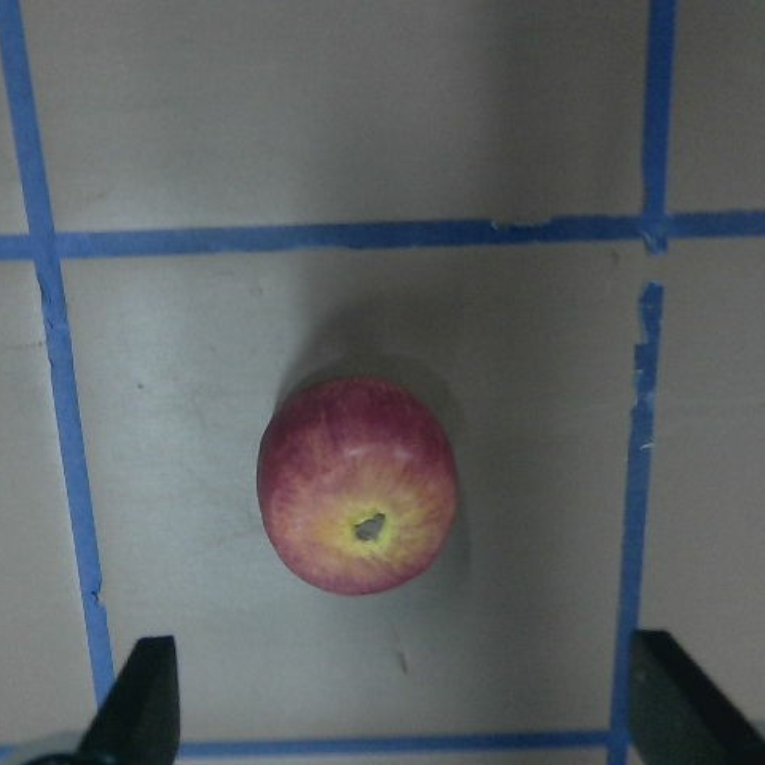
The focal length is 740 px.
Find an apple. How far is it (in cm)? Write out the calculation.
Pixel: (356, 455)
Opposite edges: (357, 376), (357, 593)
Apparent size = 593 - 376 = 217 px
True size: about 7.7 cm
Distance from the camera = focal length * true size / apparent size = 740 * 7.7 / 217 = 26.3 cm
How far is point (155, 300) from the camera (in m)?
0.293
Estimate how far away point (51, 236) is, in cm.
28.6
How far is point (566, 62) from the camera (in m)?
0.269
